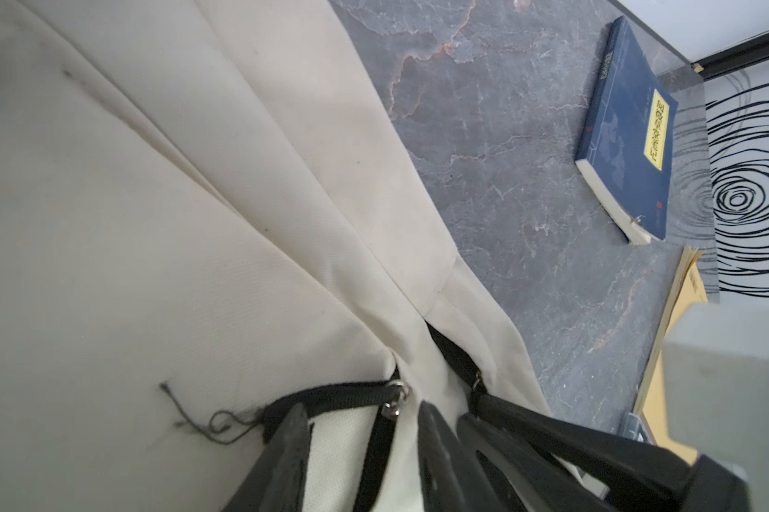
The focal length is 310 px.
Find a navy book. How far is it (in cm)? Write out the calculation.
Position in the image: (625, 148)
Endpoints: (617, 224), (635, 37)
Apparent size = √((635 - 617)² + (224 - 37)²) = 188 px
Actual size ≈ 19.7 cm
Depth = focal length · actual size / apparent size = 310 · 19.7 / 188 = 32.5 cm
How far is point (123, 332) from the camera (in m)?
0.073
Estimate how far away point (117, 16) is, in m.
0.078
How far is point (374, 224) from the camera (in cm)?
13.1
